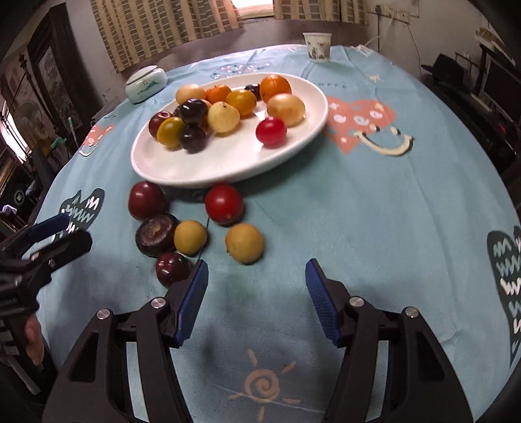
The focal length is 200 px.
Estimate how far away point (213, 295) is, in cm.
13.4
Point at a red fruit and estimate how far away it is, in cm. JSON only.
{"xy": [147, 201], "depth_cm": 16.4}
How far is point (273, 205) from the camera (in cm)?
17.0
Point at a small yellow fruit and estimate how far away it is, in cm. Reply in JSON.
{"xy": [190, 235], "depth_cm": 14.5}
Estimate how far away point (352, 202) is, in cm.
15.7
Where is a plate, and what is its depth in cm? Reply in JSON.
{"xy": [234, 157], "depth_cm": 20.5}
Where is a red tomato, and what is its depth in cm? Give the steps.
Location: (223, 201)
Edges: (207, 213), (240, 195)
Size in pixels = √((240 - 207)² + (213 - 195)²) = 38 px
Physical size ≈ 3.0 cm
Depth = focal length · physical size / size in pixels = 200 · 3.0 / 38 = 15.8 cm
